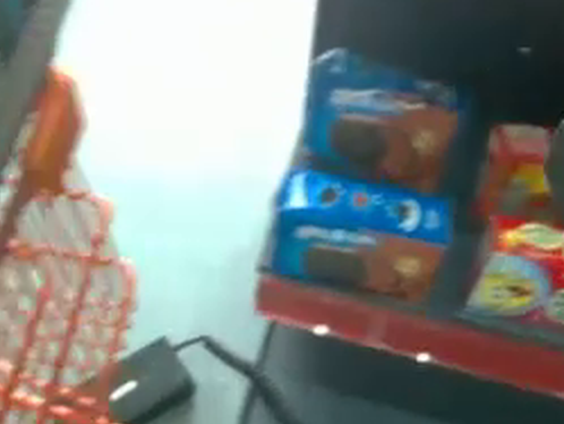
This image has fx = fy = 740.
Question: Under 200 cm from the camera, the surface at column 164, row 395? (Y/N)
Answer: Y

